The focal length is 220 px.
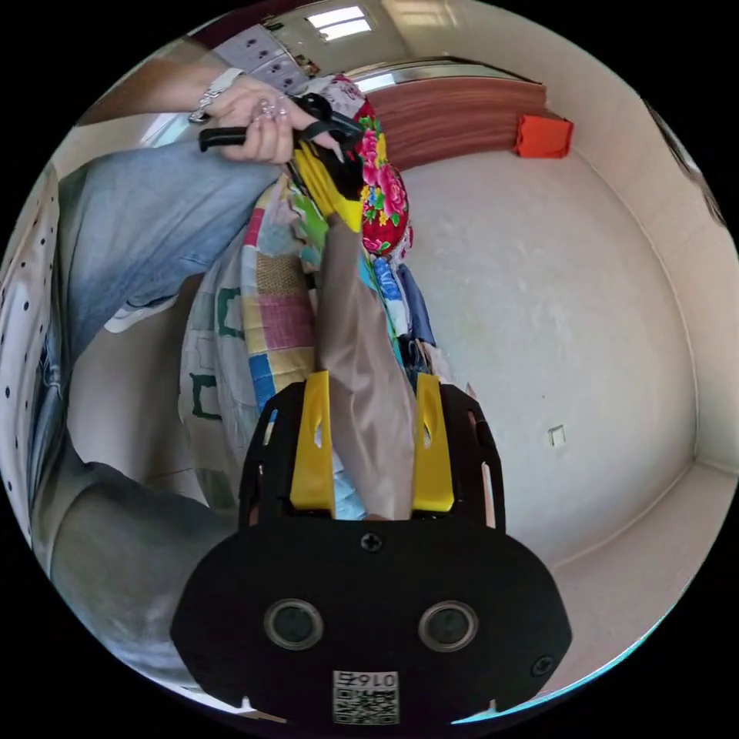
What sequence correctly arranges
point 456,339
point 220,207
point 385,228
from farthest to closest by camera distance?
point 456,339 → point 385,228 → point 220,207

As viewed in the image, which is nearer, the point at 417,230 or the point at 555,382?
the point at 555,382

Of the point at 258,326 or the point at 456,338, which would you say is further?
the point at 456,338

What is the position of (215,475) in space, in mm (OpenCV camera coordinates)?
(-331, 217, 367)

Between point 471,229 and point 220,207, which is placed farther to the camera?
point 471,229

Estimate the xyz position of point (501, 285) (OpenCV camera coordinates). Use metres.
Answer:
(0.902, -0.598, 1.236)

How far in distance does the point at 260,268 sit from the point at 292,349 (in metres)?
0.145

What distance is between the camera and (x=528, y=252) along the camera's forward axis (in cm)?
115.1

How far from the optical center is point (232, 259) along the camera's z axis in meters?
0.300

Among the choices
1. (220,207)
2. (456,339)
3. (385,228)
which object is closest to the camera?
(220,207)

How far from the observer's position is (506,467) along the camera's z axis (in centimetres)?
119.4

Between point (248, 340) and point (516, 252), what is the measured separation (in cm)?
173.2

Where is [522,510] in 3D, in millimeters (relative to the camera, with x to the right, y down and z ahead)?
(1091, 964, 1118)

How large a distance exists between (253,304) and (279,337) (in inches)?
2.45

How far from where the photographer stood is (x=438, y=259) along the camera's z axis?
1.382m

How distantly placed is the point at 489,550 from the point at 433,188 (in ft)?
7.013

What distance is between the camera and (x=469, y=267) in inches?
51.50

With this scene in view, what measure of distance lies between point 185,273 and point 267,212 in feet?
0.828

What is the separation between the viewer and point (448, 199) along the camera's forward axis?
4.388 ft

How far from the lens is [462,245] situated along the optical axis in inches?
52.02

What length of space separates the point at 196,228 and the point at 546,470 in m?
1.946

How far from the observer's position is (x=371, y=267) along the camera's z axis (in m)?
1.057

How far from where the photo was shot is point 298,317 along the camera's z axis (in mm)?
290
